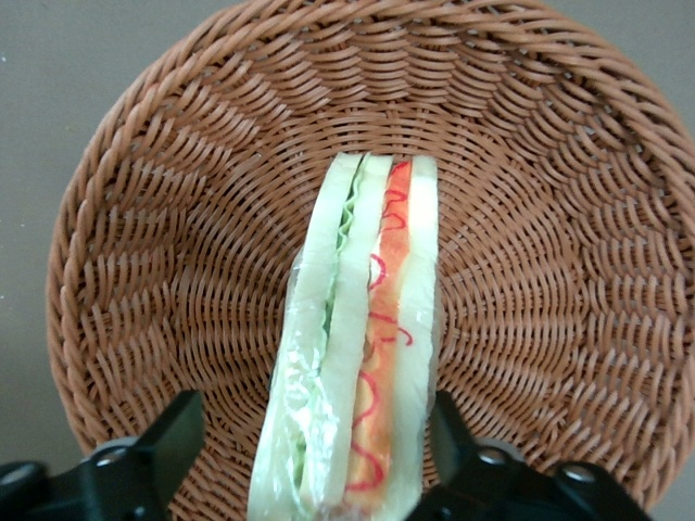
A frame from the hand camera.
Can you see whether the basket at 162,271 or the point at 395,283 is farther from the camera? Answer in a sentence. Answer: Comparing how far the basket at 162,271 and the point at 395,283 are from the camera, the farther is the basket at 162,271.
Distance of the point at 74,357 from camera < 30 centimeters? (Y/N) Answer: Y.
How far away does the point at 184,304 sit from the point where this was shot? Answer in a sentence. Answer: The range from the camera to the point at 184,304 is 22 centimeters.
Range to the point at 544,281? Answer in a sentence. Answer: The depth of the point at 544,281 is 21 centimeters.
